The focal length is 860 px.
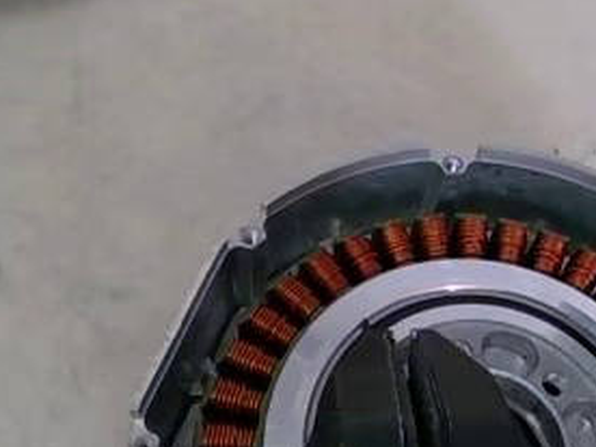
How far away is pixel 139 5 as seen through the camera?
0.593 feet

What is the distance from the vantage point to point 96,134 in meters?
0.161

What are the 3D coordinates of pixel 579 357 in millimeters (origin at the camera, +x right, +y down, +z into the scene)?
(38, 18, 114)

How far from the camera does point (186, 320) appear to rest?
0.361 feet

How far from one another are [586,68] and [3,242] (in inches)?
4.70

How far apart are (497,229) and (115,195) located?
69mm

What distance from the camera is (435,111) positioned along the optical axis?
166 millimetres

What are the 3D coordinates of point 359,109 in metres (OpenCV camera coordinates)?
(0.012, -0.023, 0.166)

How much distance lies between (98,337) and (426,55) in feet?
0.287

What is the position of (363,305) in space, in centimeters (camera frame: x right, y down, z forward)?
(0.9, 1.1, 11.8)

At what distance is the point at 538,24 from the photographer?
0.179m

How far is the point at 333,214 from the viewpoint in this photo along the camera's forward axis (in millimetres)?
127

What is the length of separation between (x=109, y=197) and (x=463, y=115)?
2.75 inches

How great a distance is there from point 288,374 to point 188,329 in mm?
14

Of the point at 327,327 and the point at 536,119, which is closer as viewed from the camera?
the point at 327,327

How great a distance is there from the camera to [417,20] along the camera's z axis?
0.180 metres

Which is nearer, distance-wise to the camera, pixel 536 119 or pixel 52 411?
pixel 52 411

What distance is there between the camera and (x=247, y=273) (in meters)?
0.121

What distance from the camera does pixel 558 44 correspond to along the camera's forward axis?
0.579 ft
